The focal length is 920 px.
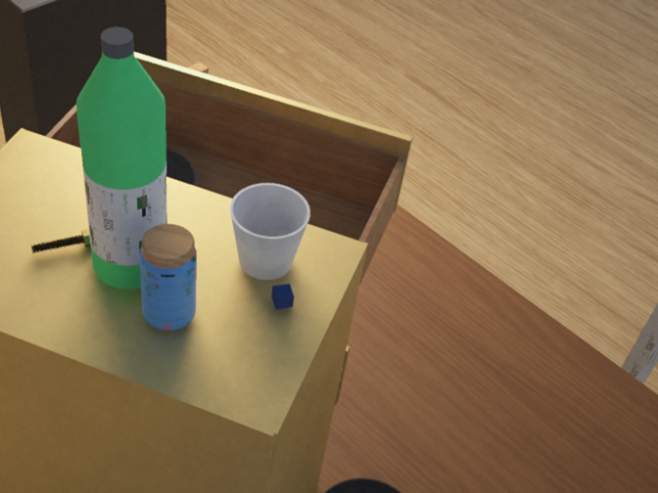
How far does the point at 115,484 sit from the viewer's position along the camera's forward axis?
1132 millimetres

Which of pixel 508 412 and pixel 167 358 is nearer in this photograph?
pixel 167 358

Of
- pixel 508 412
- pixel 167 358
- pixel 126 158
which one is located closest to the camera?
pixel 126 158

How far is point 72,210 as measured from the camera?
1.125 metres

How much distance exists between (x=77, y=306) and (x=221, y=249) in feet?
0.612

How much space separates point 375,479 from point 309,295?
604 millimetres

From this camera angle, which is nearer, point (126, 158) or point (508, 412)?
point (126, 158)

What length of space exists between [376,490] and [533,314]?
1.849 ft

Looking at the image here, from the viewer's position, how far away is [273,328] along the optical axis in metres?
1.032

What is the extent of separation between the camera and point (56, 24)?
2070mm

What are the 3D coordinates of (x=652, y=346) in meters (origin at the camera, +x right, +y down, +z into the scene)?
(0.792, 0.246, 2.286)

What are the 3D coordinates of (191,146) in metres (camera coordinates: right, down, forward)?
(-0.219, -0.160, 1.449)

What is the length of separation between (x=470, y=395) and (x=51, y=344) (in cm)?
97.5

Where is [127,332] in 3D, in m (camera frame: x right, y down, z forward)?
(-0.222, 0.095, 1.004)

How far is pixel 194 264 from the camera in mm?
959

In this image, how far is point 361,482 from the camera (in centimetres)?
156.0

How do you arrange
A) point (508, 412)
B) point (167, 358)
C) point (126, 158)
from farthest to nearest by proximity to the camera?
1. point (508, 412)
2. point (167, 358)
3. point (126, 158)

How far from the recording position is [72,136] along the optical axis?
4.366ft

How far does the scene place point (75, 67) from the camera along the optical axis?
86.05 inches

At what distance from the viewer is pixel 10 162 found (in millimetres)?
1172

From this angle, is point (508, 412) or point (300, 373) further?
point (508, 412)

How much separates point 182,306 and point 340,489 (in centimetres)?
68.5

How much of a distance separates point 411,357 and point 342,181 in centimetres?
53.6
